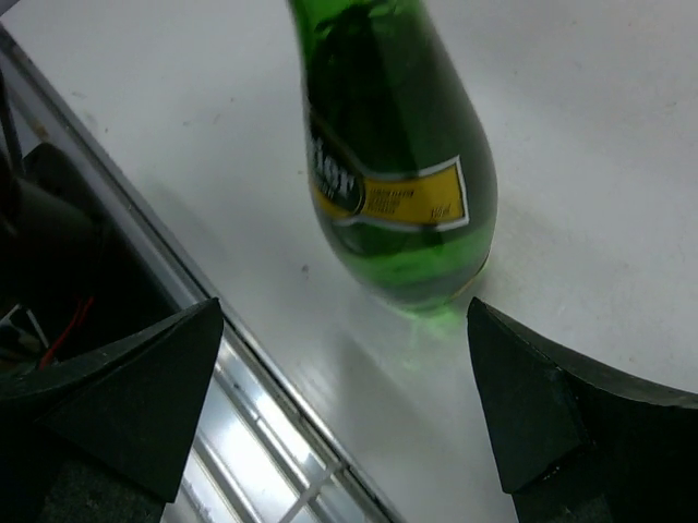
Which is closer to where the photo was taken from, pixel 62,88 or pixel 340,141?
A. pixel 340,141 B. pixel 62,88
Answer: A
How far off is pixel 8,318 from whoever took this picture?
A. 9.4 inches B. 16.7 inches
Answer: A
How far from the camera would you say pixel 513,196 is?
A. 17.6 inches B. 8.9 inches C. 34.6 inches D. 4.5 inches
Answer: B
